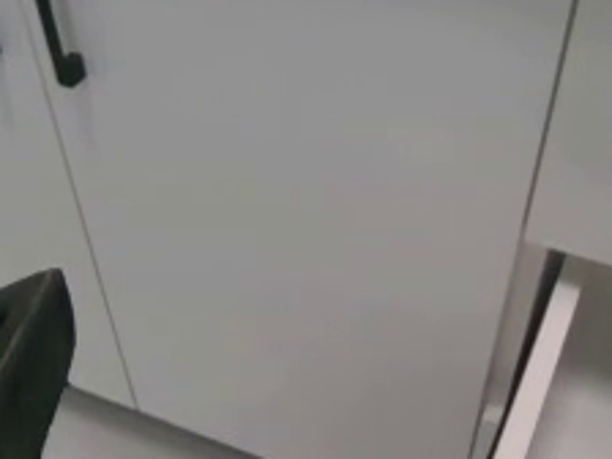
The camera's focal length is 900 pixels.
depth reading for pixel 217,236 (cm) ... 76
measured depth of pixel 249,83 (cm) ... 63
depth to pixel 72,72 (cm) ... 67
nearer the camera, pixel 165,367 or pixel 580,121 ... pixel 580,121
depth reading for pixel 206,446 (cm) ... 110
